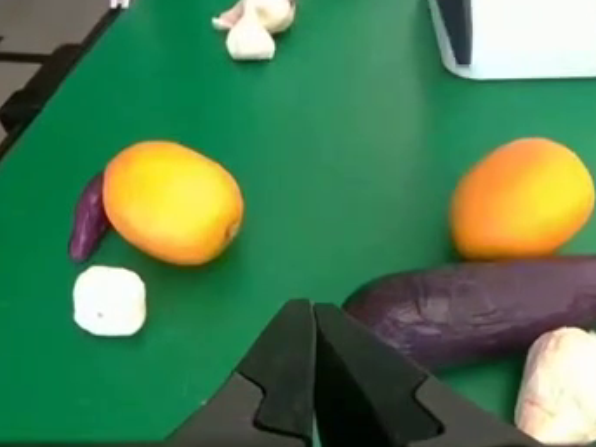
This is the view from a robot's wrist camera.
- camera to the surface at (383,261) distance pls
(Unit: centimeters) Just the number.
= 29.2
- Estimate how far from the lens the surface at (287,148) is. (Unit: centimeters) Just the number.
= 35.8
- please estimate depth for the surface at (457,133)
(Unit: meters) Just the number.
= 0.361
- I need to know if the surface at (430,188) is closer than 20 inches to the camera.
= yep
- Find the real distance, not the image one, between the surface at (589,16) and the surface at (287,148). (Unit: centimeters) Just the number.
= 20.3
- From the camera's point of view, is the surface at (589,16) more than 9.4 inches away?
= yep
